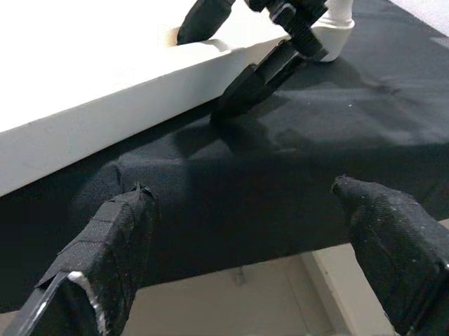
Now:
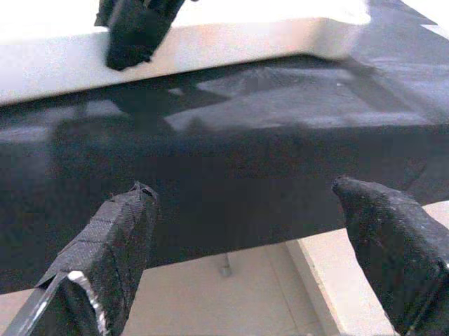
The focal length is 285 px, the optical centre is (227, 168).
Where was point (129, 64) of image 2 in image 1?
moved
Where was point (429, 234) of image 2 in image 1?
on the gripper
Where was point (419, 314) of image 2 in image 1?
on the gripper
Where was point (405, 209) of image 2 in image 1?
on the gripper
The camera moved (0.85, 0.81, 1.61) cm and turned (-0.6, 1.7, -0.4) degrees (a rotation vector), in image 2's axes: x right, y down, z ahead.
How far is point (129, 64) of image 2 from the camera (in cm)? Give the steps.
In image 1: it moved, so can't triangulate
Estimated depth ≈ 17.7 cm
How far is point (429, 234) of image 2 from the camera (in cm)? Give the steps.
In image 1: it moves with the camera, so can't triangulate
Estimated depth ≈ 6.6 cm
